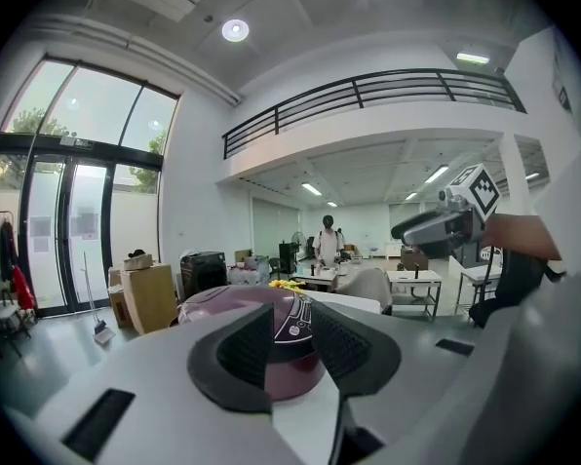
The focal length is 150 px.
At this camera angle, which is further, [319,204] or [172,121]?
[319,204]

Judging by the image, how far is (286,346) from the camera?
206 millimetres

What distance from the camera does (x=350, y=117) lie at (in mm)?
1689

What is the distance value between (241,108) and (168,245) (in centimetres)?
376.5

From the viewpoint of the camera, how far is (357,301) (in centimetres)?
70.4

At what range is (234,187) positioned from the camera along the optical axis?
3649 mm

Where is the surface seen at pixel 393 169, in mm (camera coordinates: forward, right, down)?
(2995, 2505, -1547)

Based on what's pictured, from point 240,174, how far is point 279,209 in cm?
275.6

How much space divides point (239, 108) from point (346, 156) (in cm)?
314.4

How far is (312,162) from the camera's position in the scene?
2.940m

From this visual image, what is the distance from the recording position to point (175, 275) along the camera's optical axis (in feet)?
7.248

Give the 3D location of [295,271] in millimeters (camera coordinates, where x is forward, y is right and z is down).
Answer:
(4935, 182, 1338)

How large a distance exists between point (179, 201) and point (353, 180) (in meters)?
4.366

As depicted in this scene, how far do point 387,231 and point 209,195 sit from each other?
6.217 meters

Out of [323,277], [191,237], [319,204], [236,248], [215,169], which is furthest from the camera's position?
[319,204]

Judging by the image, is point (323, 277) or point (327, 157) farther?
point (327, 157)

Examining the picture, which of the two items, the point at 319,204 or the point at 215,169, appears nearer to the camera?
the point at 215,169

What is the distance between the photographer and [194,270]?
1870 mm

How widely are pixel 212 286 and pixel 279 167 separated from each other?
108.08 inches

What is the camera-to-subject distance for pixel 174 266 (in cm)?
231.2

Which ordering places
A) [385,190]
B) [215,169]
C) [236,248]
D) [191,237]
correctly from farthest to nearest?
[385,190] → [236,248] → [215,169] → [191,237]

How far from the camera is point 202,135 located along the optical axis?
8.894ft

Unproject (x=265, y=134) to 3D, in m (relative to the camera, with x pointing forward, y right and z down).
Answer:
(2.623, -0.502, -1.989)
